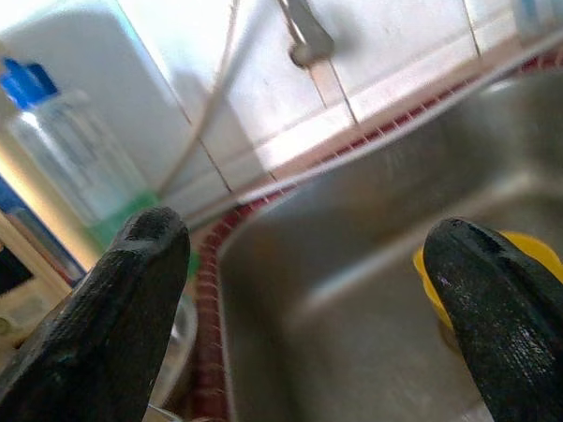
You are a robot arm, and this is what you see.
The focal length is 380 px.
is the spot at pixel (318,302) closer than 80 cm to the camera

Yes

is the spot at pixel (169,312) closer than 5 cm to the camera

No

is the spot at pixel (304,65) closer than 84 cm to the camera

Yes

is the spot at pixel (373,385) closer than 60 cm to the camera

Yes

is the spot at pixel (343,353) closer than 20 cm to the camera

No

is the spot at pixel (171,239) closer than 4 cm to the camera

No

